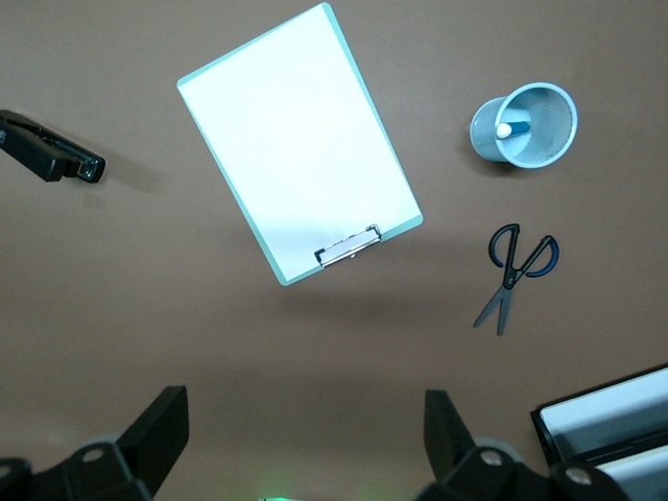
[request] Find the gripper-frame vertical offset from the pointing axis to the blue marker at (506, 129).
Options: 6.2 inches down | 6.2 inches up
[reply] 6.2 inches up
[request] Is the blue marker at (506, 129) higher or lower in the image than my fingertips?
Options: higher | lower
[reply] higher
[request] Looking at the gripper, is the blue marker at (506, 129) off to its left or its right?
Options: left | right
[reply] right
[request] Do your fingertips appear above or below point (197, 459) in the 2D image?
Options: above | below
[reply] above
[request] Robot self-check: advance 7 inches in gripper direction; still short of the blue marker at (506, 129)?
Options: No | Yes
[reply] Yes
